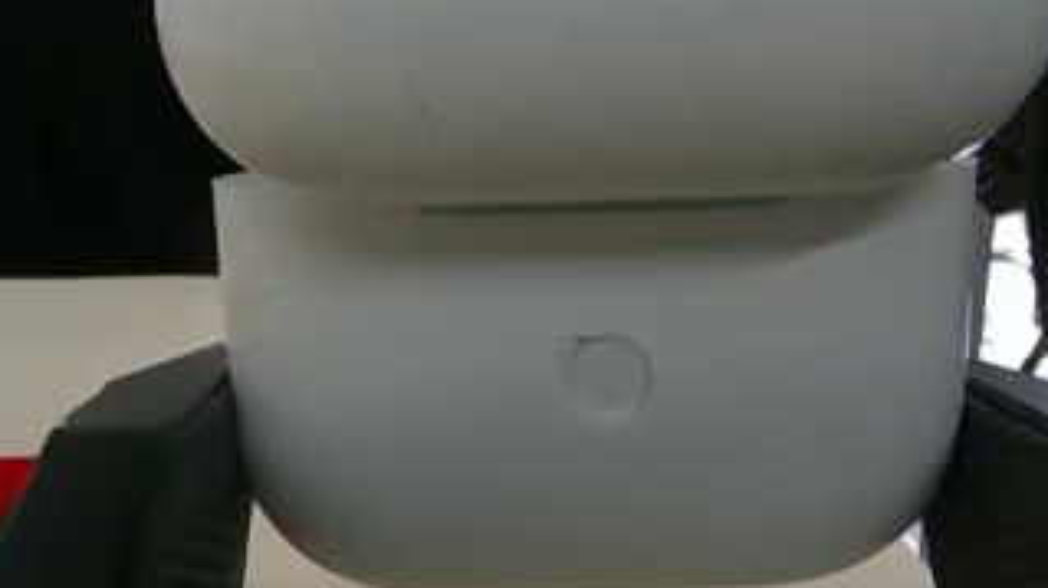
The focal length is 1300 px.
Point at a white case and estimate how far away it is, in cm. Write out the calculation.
Position in the image: (602, 290)
Edges: (217, 215), (972, 194)
Apparent size = sqrt((972 - 217)^2 + (215 - 194)^2) = 755 px
Actual size: about 4.9 cm
Distance = focal length * actual size / apparent size = 1300 * 4.9 / 755 = 8.4 cm
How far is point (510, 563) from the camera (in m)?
0.088
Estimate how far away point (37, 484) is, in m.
0.073
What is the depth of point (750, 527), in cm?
8.5
